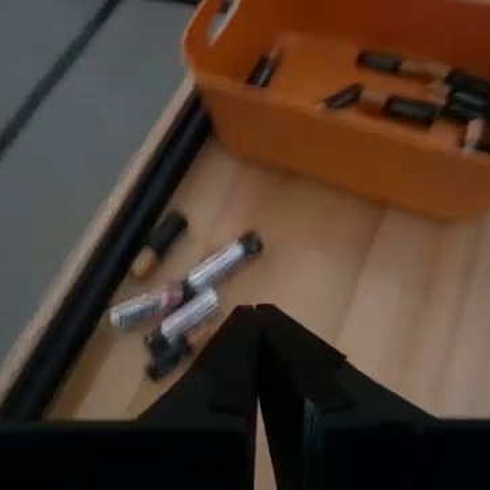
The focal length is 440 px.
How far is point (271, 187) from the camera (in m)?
0.288
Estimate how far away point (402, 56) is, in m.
0.309
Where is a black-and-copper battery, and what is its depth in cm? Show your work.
Position in the image: (170, 229)
Edges: (133, 277), (181, 214)
Span in pixels = √((181 − 133)² + (277 − 214)²) = 79 px
Actual span ≈ 4.9 cm
Distance from the camera = focal length × actual span / span in pixels = 440 × 4.9 / 79 = 27.3 cm
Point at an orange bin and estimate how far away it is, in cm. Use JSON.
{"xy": [391, 161], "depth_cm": 22.1}
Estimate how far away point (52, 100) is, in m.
1.528
